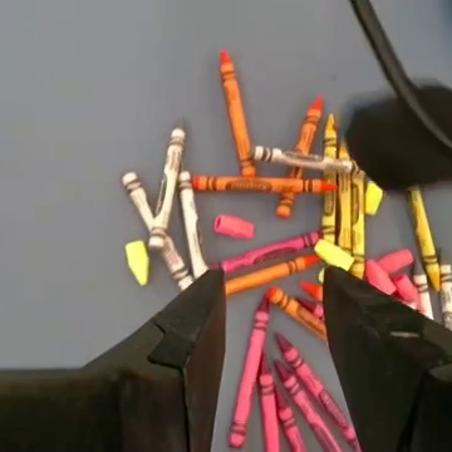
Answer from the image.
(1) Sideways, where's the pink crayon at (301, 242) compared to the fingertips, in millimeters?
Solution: Right 33 mm.
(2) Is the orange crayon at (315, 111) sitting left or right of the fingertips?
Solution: Right.
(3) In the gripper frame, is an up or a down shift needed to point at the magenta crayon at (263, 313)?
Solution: Down.
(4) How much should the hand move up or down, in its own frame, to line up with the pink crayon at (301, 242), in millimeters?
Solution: Down 48 mm.
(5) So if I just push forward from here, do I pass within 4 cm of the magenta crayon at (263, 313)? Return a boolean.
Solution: False
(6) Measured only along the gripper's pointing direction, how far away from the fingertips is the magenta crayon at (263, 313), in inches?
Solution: 4.7 in.
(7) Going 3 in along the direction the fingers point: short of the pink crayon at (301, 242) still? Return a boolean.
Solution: True
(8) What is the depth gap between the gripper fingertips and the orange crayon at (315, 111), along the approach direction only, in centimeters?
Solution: 19.5 cm.
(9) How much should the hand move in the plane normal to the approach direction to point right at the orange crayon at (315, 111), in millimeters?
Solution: Right 45 mm / up 30 mm.
